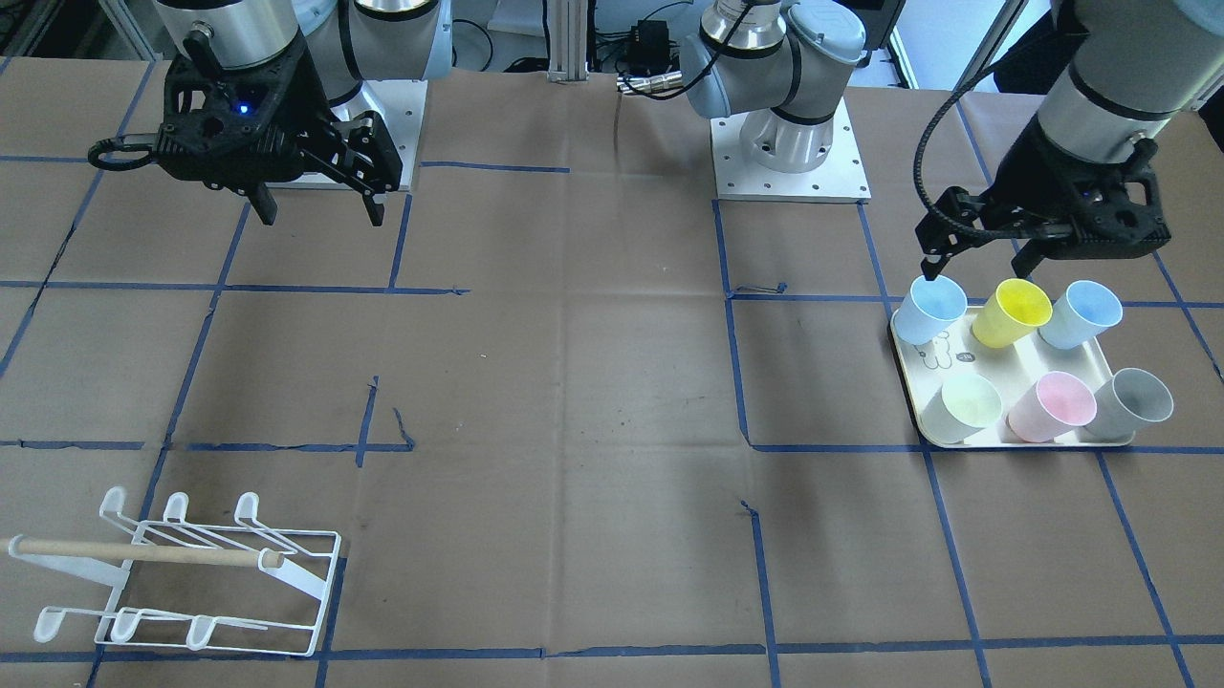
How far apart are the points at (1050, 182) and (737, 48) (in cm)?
49.1
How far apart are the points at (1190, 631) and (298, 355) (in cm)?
114.9
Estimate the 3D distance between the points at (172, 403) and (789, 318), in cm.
84.4
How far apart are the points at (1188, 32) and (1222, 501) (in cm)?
75.5
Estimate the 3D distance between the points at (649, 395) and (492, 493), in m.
0.241
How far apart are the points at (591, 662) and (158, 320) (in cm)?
73.7
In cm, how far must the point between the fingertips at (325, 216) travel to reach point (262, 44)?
18.7
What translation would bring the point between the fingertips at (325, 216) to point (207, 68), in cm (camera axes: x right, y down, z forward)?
0.9, -5.2, -18.3
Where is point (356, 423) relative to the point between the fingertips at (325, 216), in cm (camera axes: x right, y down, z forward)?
-8.1, 21.2, 27.9
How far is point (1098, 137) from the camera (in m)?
0.459
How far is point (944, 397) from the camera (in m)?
0.849
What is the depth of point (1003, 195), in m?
0.537
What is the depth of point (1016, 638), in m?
0.767
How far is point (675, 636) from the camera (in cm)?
74.7
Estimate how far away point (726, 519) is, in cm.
81.6
